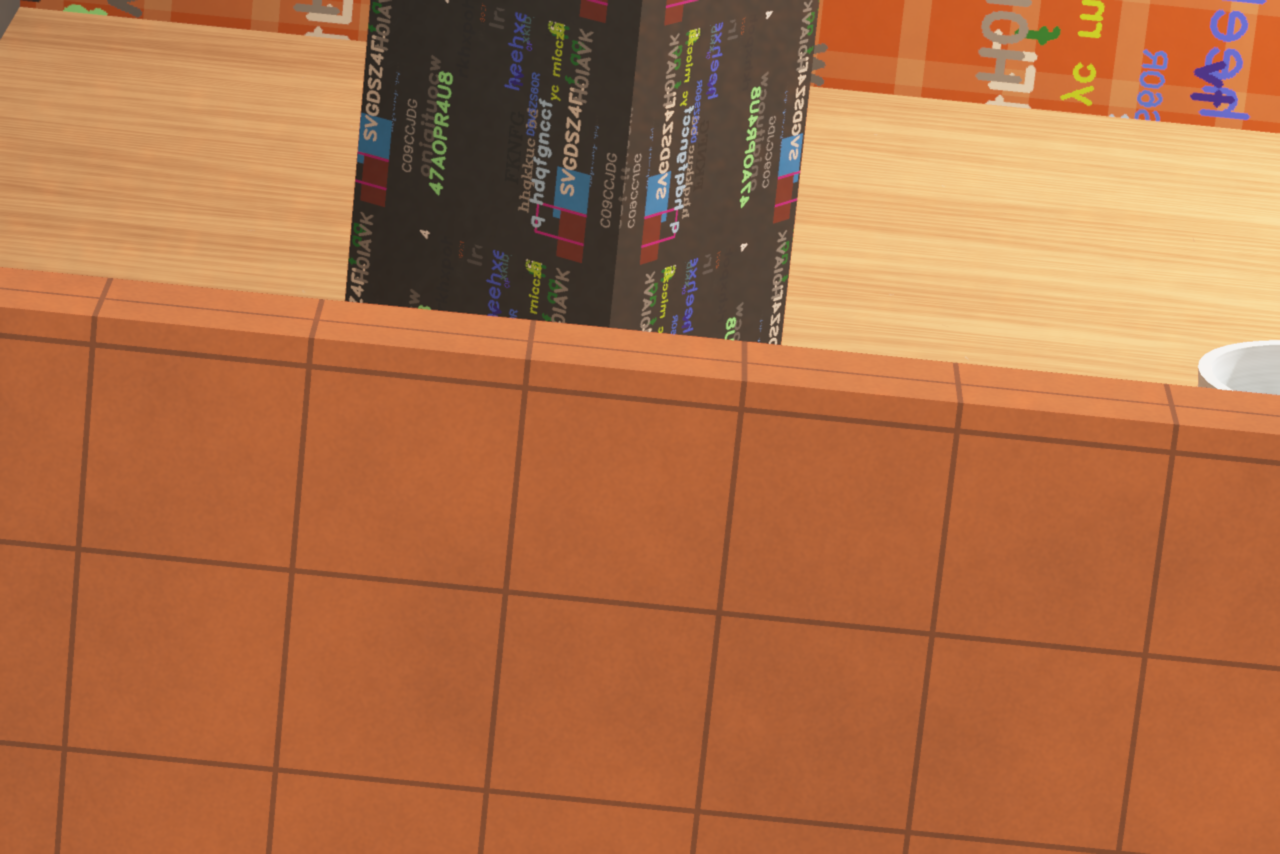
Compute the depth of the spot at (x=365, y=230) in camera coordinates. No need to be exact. 116 cm
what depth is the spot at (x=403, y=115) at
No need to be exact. 115 cm
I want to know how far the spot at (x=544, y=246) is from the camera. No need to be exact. 113 cm
